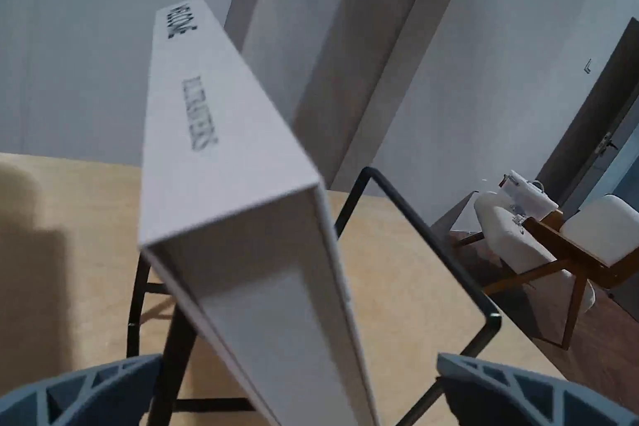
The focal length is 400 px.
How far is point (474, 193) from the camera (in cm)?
233.3
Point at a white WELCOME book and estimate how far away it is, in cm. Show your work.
Location: (247, 240)
Opposite edges: (179, 305), (329, 206)
Size in the image = √((329 - 179)² + (305 - 206)²) = 180 px
Physical size ≈ 3.3 cm
Depth = focal length × physical size / size in the image = 400 × 3.3 / 180 = 7.3 cm
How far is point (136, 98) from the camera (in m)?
1.134
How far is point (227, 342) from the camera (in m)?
0.086
